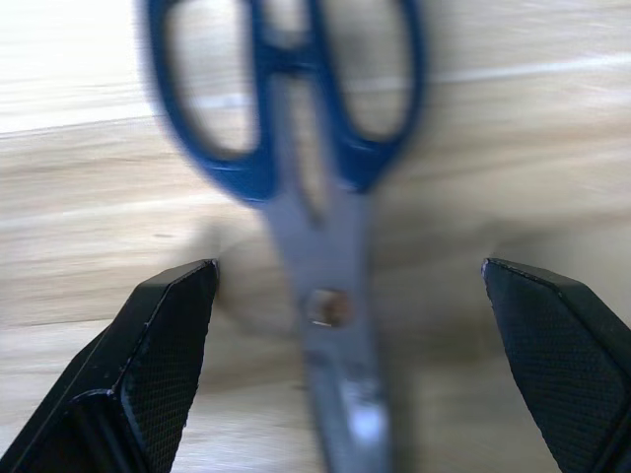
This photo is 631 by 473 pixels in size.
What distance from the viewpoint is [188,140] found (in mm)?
106

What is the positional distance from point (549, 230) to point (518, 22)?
0.062 m

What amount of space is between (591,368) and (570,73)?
3.51 inches

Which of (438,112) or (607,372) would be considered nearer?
(607,372)

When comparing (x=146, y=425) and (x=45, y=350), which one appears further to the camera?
(x=45, y=350)

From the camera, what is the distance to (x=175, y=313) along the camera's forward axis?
0.251ft

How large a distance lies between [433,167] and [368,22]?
0.148ft

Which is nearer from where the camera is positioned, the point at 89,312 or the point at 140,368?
the point at 140,368

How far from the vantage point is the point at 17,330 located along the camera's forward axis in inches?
4.16

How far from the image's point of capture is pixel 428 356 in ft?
0.320

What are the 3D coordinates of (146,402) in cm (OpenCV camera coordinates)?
(-2.8, 2.7, 6.4)

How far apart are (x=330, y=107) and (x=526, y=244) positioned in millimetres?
66

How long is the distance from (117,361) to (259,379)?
0.045 meters

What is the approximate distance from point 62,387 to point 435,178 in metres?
0.095

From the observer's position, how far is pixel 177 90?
108 millimetres

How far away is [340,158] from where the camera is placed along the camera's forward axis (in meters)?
0.104

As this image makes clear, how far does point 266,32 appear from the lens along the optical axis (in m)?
0.107

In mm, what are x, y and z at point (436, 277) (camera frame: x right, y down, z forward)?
(32, 10, 103)

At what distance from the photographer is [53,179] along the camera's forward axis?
0.108m

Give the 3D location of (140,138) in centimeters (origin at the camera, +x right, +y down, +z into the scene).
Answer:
(-4.9, -2.9, 10.8)

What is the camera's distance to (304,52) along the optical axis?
10.7cm
